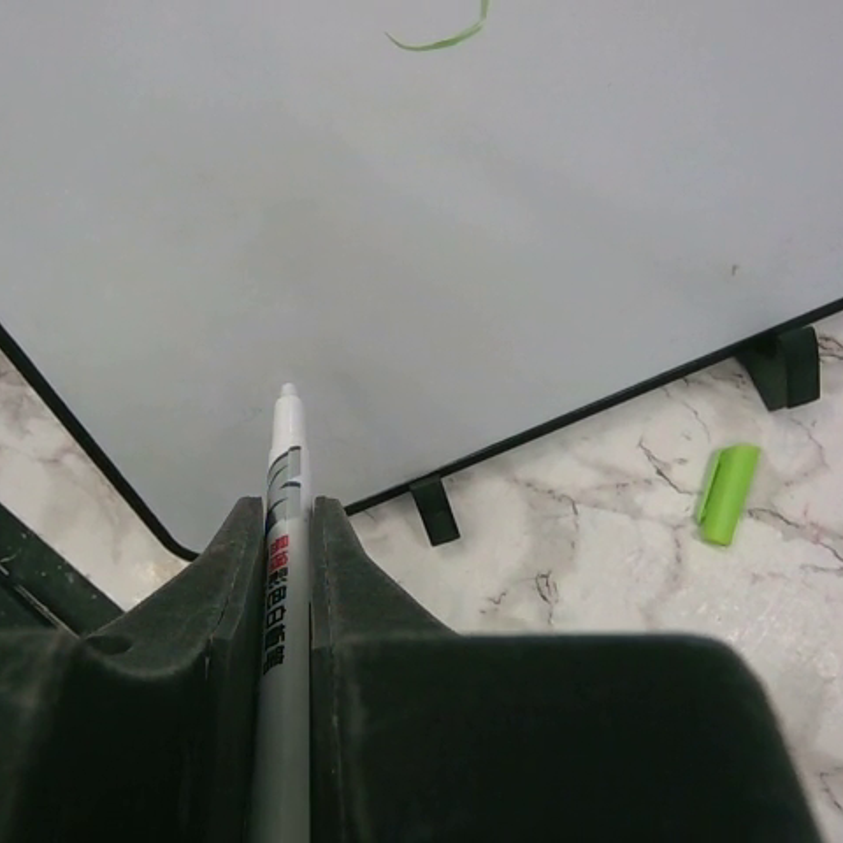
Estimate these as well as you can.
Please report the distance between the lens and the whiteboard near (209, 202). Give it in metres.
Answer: Roughly 0.225 m from the viewpoint.
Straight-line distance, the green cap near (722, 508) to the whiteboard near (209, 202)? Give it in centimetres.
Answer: 23.0 cm
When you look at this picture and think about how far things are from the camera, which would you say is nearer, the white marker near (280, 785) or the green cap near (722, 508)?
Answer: The closer one is the white marker.
